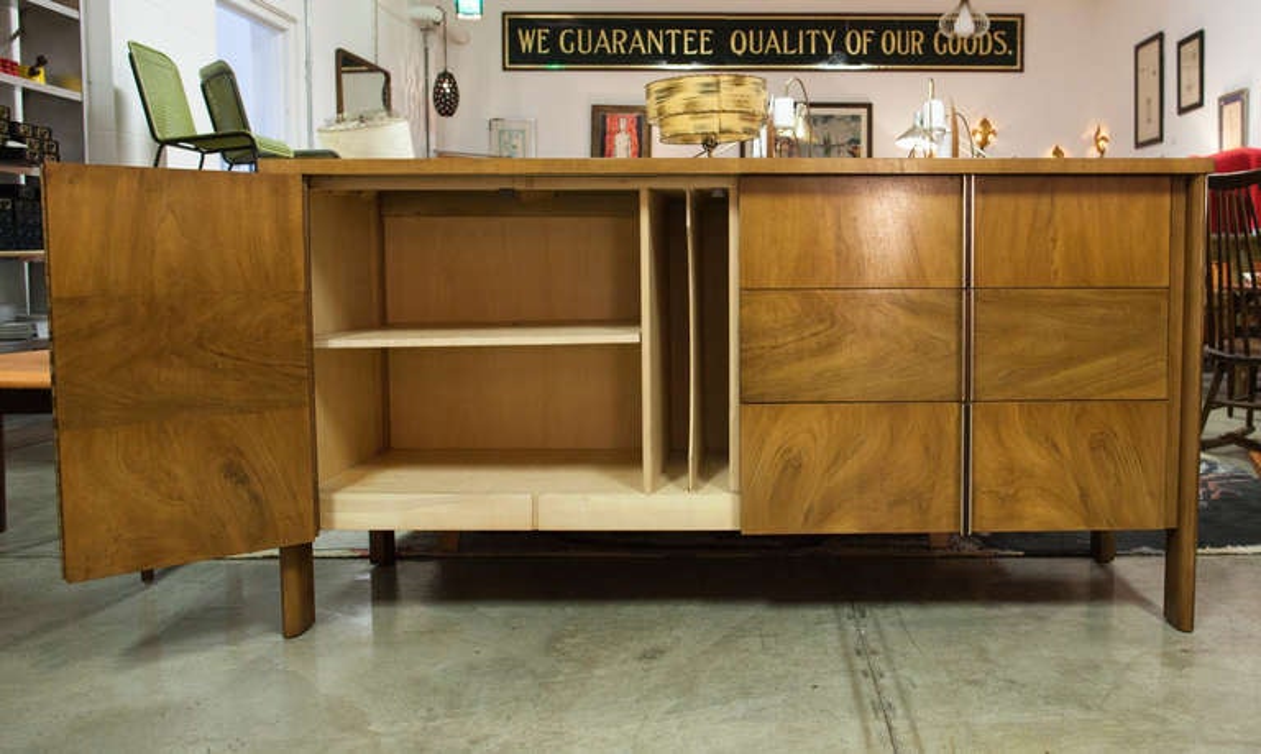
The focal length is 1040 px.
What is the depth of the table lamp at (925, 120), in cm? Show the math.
Endpoints: (928, 78), (928, 157)
Actual size ~ 25.3 cm
Size in the image = 157 - 78 = 79 px
Distance = focal length * actual size / size in the image = 1040 * 25.3 / 79 = 333.1 cm
